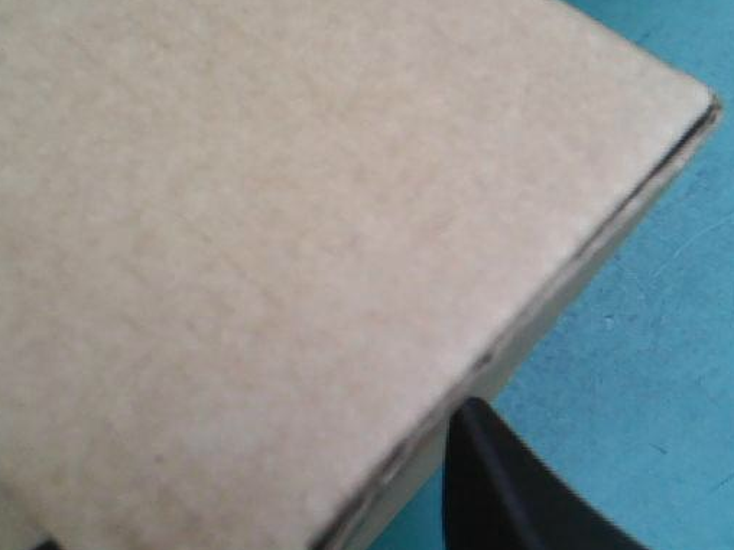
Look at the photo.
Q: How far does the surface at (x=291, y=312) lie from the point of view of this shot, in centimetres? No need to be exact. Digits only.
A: 9
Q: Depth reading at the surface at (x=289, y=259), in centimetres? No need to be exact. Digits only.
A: 9
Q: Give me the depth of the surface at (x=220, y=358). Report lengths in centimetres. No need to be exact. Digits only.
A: 8
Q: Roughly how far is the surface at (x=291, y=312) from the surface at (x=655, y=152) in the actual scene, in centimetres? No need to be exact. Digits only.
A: 6
